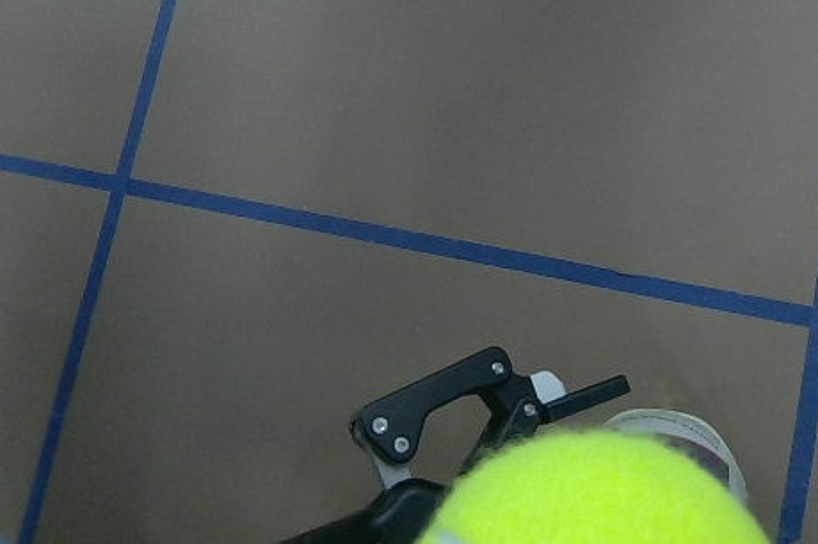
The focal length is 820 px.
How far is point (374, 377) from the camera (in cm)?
43.2
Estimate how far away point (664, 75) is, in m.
0.424
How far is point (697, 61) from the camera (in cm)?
42.1
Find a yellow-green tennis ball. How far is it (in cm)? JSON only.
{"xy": [573, 525], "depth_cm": 13.9}
